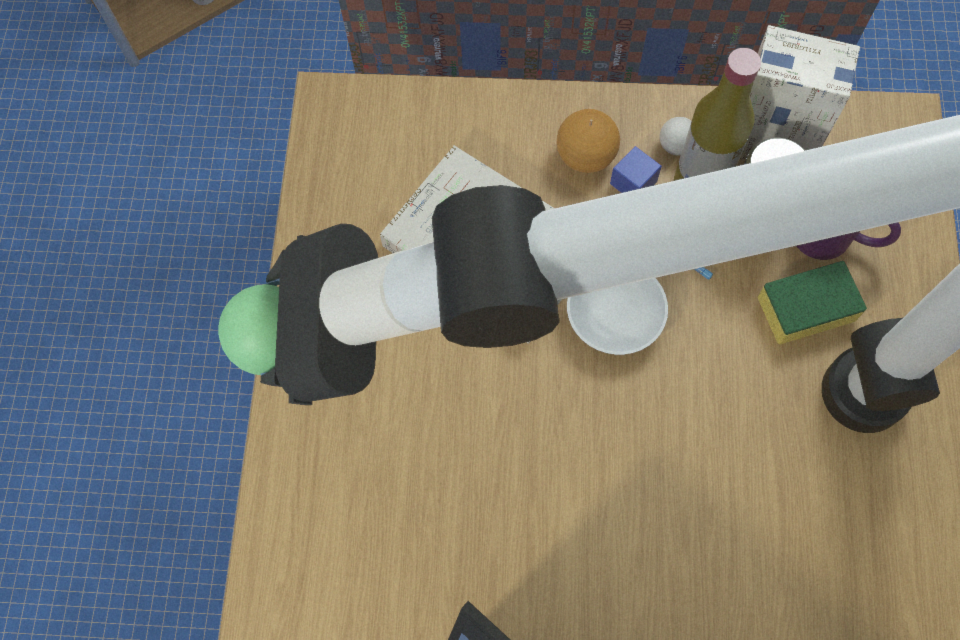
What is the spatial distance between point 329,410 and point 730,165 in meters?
0.489

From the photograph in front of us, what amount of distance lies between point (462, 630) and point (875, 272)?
0.604 metres

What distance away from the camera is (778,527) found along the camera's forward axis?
1027 mm

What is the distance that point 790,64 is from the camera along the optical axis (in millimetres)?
1034

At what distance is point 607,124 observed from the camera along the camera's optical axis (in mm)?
1128

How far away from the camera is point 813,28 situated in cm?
152.4

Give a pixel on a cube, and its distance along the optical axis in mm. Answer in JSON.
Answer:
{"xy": [635, 172], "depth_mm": 1132}

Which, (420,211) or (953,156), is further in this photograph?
(420,211)

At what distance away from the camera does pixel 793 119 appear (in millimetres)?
1079

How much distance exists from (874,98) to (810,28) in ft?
1.201

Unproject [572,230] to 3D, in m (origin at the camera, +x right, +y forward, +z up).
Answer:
(0.050, 0.562, 0.049)

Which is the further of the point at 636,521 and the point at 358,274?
the point at 636,521

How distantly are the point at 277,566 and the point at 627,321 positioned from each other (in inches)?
17.30

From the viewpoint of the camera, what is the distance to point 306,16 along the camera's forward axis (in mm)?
2174

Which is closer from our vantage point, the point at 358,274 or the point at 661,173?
the point at 358,274

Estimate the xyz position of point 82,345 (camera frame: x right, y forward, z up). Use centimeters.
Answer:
(-73.6, 191.8, -4.7)

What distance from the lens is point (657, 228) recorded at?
0.558 m

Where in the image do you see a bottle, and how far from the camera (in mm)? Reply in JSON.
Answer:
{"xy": [721, 120], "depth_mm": 1010}

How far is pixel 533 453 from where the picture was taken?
1060mm
